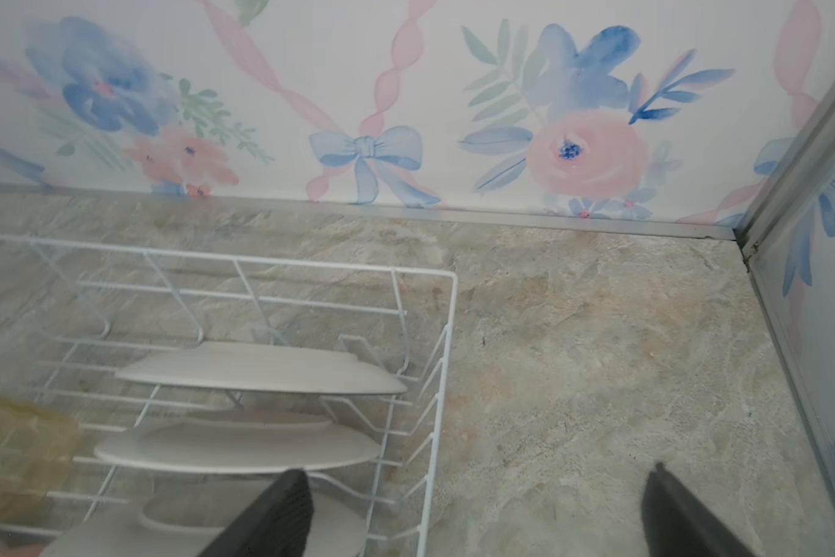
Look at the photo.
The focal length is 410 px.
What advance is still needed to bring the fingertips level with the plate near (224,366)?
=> About 13.2 cm.
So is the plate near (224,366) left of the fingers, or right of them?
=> Going by the photo, left.
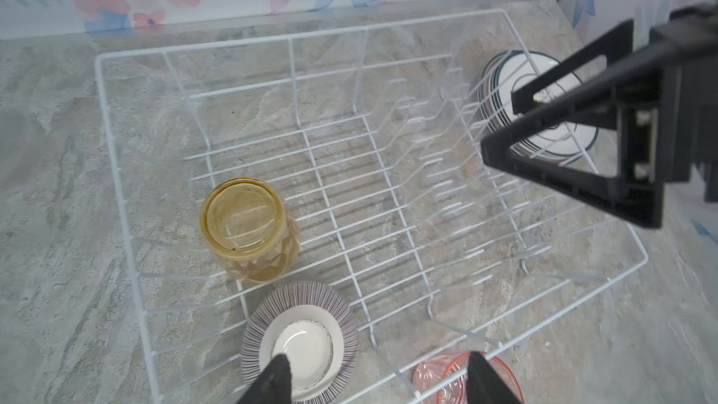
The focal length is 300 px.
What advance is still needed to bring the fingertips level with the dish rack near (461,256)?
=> About 25.6 cm.
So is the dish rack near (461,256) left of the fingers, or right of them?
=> Going by the photo, right.
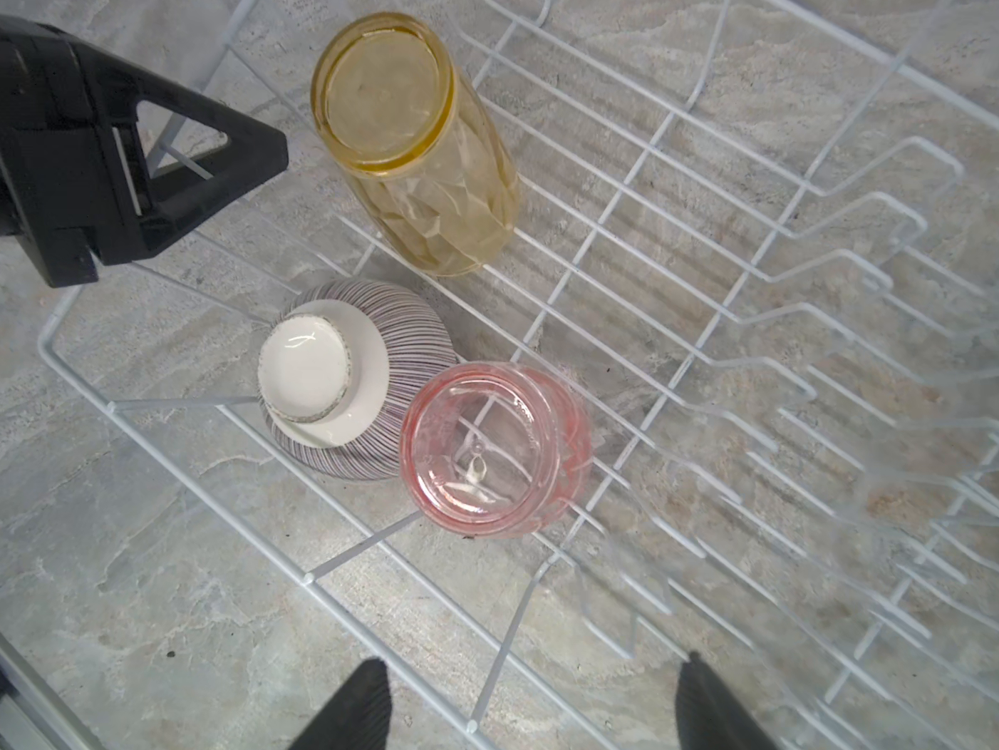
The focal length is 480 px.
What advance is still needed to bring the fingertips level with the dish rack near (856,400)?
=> About 16.7 cm.
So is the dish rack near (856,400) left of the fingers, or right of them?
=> Going by the photo, right.
